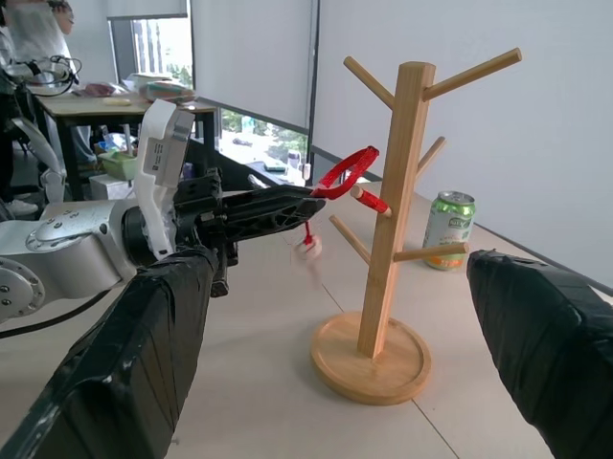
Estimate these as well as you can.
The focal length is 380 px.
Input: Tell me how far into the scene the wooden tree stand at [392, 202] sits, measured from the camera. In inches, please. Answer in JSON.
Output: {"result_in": 12.0}
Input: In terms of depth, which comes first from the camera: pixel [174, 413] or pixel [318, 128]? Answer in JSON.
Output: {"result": "pixel [174, 413]"}
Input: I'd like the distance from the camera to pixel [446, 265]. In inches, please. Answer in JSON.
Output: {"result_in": 22.5}
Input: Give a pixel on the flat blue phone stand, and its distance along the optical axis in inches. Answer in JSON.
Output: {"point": null, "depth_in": null}
